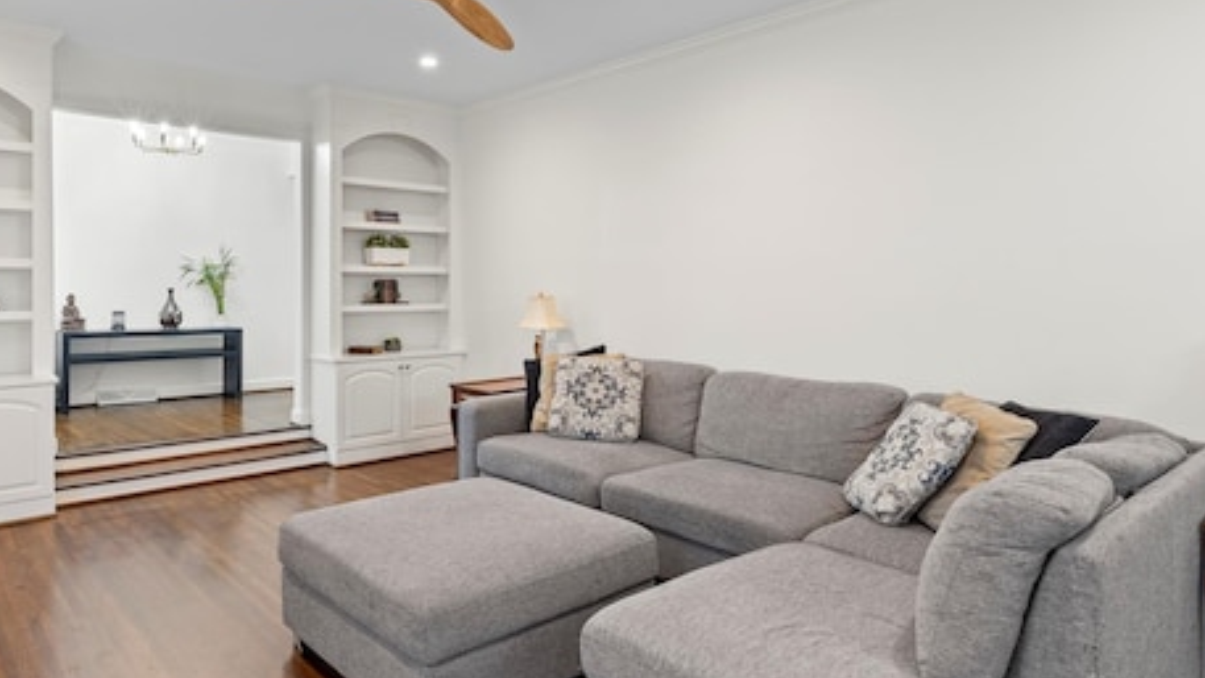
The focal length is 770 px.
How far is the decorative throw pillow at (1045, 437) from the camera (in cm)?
261.5
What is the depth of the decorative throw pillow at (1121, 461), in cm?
213.9
